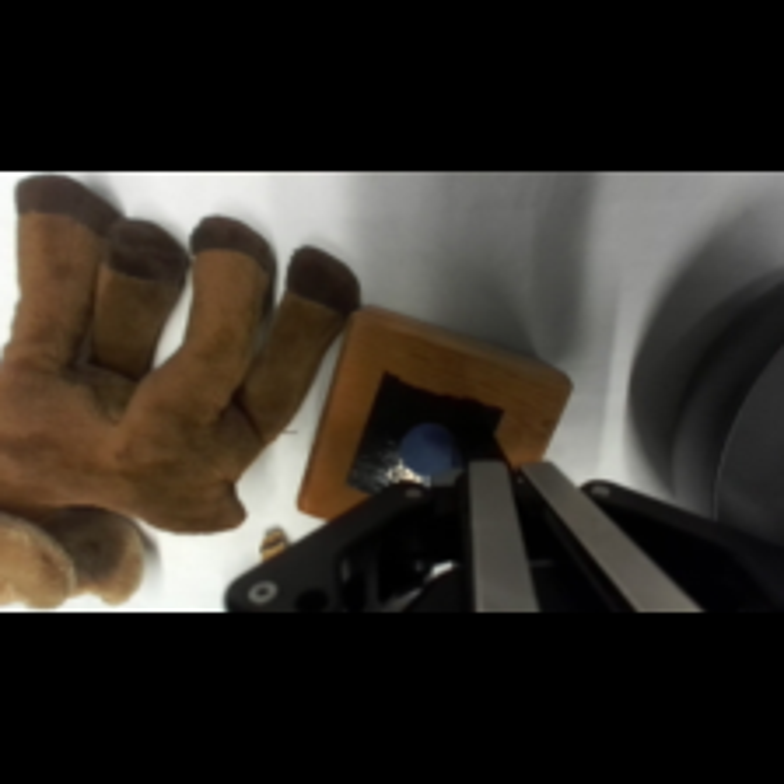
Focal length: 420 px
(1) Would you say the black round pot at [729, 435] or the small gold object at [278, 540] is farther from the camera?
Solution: The small gold object
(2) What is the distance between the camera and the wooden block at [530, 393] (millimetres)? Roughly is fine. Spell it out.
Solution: One hundred sixty-six millimetres
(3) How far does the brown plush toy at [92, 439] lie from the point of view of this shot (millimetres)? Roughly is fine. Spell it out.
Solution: One hundred fifty-three millimetres
